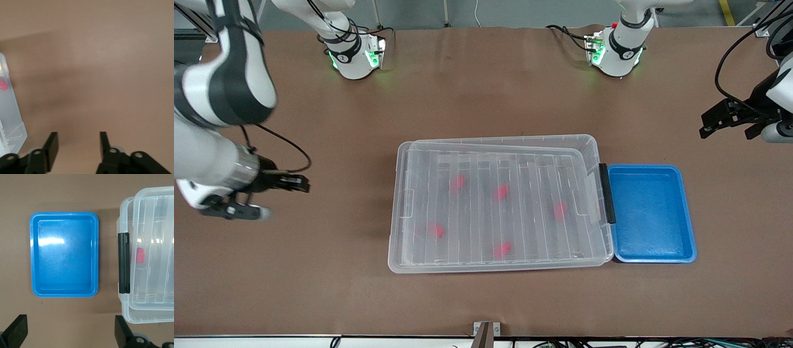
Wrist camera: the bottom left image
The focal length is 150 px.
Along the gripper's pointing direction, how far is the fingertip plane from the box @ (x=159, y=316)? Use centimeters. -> approx. 29.4cm
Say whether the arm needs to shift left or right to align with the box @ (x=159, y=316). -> right
